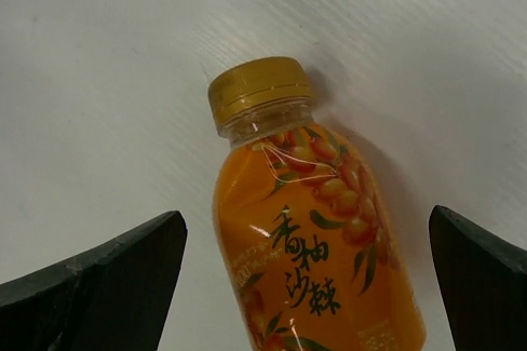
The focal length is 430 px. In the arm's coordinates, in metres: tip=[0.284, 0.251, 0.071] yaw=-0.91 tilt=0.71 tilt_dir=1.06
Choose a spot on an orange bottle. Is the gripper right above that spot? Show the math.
Orange bottle: pixel (314, 267)
Spot straight below the gripper: (306, 216)
Offset right in the image ≈ 0.011 m
Offset up in the image ≈ -0.007 m
Image right, in the arm's axes = (cos(yaw), sin(yaw)) = (cos(-0.91), sin(-0.91)) = (0.614, -0.790)
Image up, in the arm's axes = (-sin(yaw), cos(yaw)) = (0.790, 0.614)
Move = offset right · image right + offset up · image up = 0.011 · (0.614, -0.790) + (-0.007) · (0.790, 0.614) = (0.001, -0.013) m
Target = tip + move = (0.284, 0.251) + (0.001, -0.013) = (0.285, 0.238) m
Length of the move = √(0.001² + (-0.013)²) = 0.013 m
Lined up (within 0.02 m)? 0.013 < 0.02, so yes
